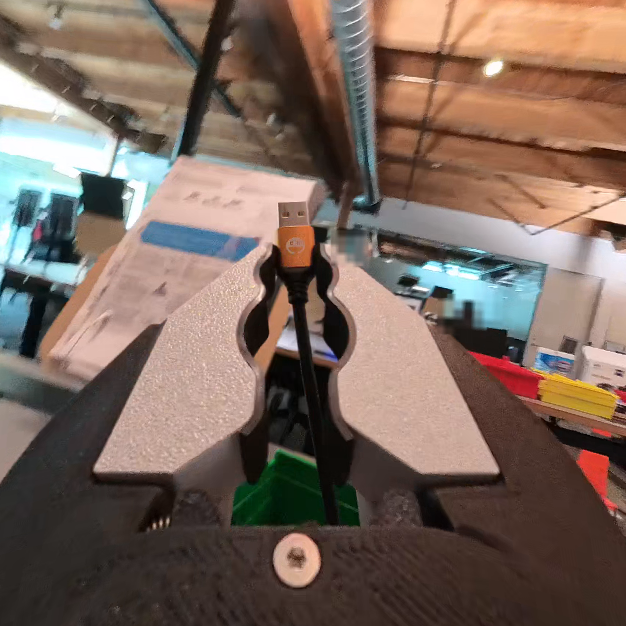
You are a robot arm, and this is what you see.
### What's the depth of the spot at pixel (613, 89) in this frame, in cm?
369.3 cm.

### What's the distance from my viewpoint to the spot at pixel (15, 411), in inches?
24.1 in.

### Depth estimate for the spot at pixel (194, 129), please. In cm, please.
100.0 cm.

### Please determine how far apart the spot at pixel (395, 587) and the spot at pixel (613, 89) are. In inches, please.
199.8 in.

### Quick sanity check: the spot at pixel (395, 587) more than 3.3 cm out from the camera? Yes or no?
Yes.

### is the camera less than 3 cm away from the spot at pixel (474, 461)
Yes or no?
No.

